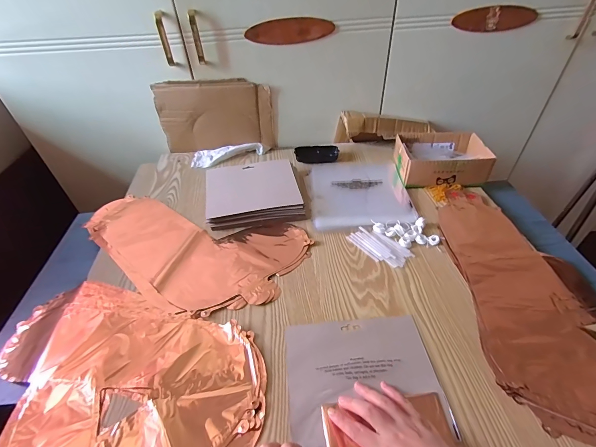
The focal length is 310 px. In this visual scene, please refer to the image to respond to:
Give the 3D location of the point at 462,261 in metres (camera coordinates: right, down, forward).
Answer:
(0.287, 0.067, 0.546)

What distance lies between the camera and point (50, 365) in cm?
44.8

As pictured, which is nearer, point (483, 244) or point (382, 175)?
point (483, 244)

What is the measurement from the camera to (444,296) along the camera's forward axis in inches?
19.79

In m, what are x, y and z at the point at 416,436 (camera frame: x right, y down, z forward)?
(0.127, 0.230, 0.336)

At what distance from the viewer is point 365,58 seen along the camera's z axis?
0.929 m

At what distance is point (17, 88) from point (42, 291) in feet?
1.767

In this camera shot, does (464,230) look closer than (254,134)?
Yes

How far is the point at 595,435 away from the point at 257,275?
0.477 m

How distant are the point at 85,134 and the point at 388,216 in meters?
0.865

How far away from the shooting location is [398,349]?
17.18 inches

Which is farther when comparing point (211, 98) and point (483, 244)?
point (211, 98)

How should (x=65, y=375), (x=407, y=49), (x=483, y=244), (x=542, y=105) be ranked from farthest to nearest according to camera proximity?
1. (x=542, y=105)
2. (x=407, y=49)
3. (x=483, y=244)
4. (x=65, y=375)

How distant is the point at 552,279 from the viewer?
51.3 centimetres

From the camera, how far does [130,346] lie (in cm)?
46.1

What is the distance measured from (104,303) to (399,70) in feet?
2.699

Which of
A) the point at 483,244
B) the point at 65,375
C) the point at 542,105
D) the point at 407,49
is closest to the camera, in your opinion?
the point at 65,375

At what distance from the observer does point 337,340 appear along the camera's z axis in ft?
1.482

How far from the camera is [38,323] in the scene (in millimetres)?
507

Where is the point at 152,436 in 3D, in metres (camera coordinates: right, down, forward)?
(-0.174, 0.253, 0.371)

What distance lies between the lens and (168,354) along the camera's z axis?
17.51 inches

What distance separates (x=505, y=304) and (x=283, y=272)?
35.3 centimetres

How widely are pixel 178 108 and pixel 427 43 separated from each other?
0.630 metres
